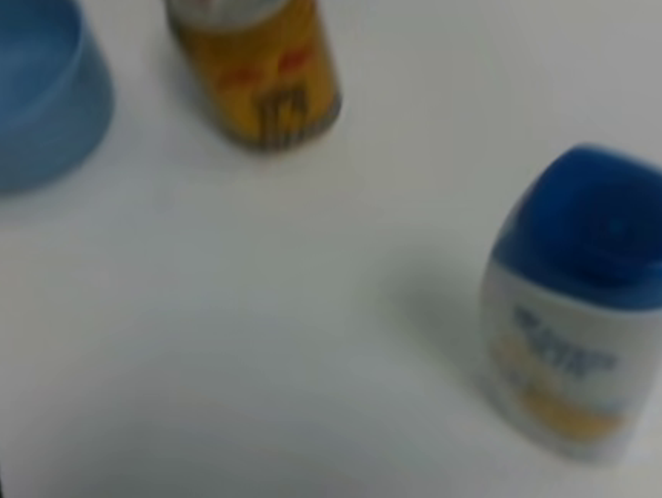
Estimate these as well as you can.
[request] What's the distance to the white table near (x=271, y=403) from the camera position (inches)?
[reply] 15.3 in
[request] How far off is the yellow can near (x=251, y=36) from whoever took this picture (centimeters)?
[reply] 38.9 cm
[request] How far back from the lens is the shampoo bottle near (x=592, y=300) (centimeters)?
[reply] 23.5 cm
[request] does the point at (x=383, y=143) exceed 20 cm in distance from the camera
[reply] yep
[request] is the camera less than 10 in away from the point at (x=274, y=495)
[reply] nope
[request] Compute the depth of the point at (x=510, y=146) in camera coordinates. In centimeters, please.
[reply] 44.3 cm
